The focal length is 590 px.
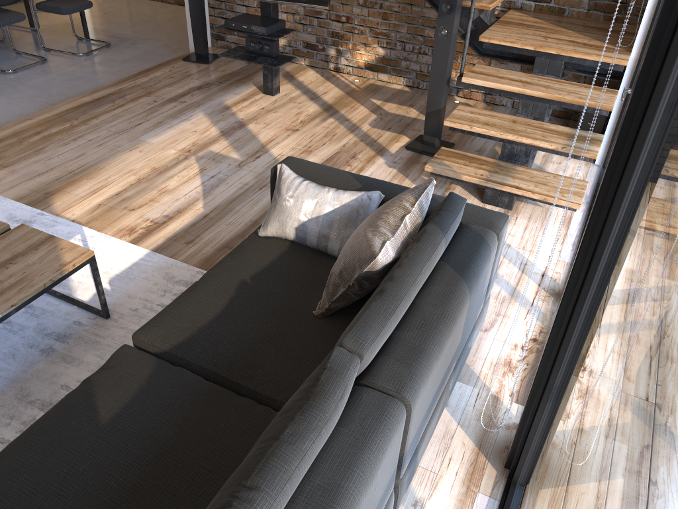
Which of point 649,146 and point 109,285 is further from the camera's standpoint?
point 109,285

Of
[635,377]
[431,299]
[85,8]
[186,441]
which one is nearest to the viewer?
[635,377]

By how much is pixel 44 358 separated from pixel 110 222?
3.33 ft

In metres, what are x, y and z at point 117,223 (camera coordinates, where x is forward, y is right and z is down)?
(3.13, -1.18, -0.21)

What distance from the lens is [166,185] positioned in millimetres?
3487

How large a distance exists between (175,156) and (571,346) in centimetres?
300

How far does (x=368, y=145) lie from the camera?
4047 millimetres

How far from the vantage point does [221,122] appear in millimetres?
4251

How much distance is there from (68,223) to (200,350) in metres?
1.63

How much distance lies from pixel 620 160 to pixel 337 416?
0.85 metres

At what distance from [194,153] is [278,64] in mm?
987

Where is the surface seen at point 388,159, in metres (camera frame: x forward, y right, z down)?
(3.88, 0.33, -0.69)

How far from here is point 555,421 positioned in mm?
1188

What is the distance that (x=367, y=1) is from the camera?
15.7 feet

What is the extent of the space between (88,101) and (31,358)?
2.78m

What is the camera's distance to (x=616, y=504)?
398mm

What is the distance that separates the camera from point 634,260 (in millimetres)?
744

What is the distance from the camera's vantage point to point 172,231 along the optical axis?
122 inches

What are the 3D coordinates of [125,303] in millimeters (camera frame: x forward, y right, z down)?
(2608, -949, 176)

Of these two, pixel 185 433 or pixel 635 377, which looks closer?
pixel 635 377

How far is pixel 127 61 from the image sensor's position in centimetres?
587

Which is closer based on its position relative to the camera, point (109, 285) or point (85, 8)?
point (109, 285)

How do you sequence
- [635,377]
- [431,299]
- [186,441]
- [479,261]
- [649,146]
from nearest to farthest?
[635,377], [649,146], [186,441], [431,299], [479,261]
